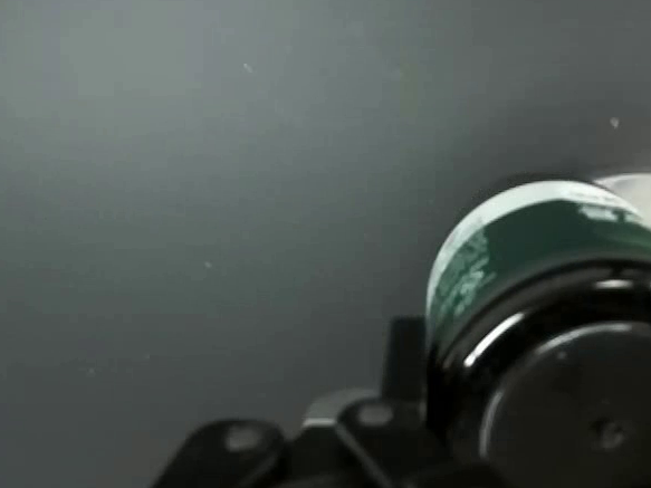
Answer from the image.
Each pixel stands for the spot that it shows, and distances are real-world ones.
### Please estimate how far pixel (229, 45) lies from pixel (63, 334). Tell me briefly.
Best guess: 13.2 cm.

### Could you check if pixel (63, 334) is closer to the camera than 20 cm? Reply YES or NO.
NO

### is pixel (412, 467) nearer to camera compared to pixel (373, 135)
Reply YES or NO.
YES

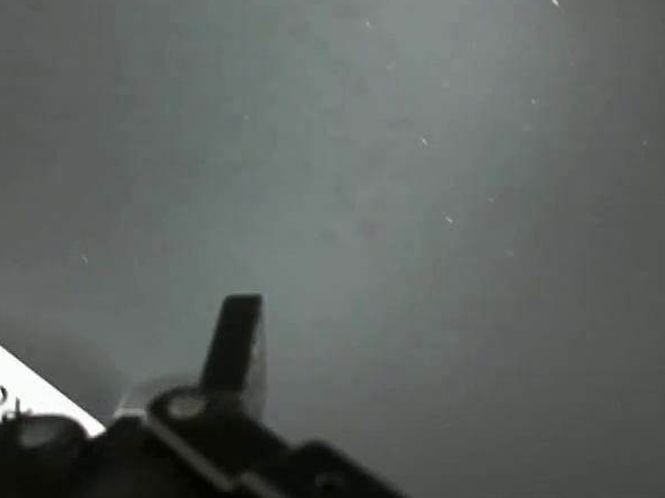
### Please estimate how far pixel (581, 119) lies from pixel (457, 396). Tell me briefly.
Best guess: 22.1 cm.

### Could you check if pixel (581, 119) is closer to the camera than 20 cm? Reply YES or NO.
NO

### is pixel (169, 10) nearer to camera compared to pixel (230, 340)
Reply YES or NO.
NO

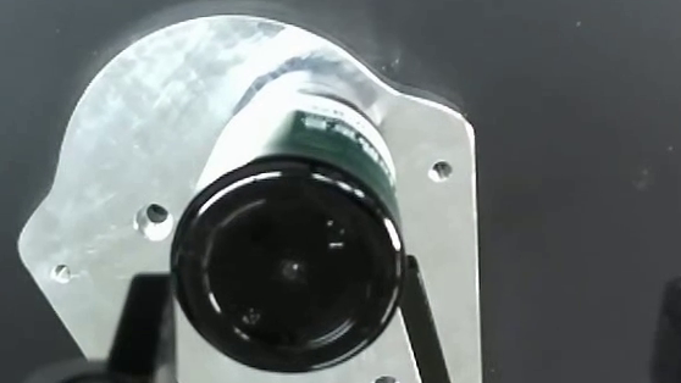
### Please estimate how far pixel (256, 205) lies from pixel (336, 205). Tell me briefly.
Best guess: 2.0 cm.

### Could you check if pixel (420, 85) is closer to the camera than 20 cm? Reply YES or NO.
NO

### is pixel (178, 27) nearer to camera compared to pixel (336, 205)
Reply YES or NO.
NO

